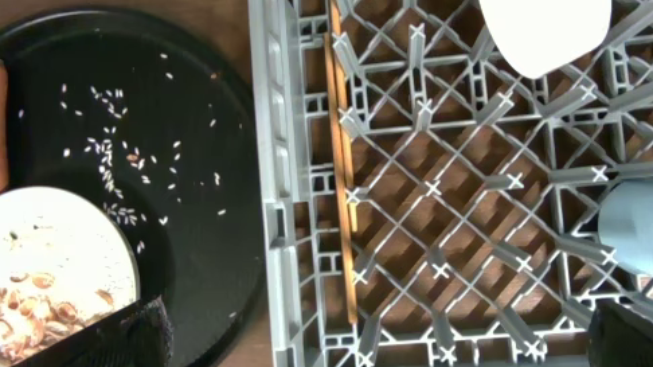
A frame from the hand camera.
fingertips to the round tray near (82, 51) along approach axis (meters) ... 0.339
fingertip distance (the white bowl near (49, 206)) (meters) ... 0.416
the round tray sideways correction (meters; positive means right) ... -0.275
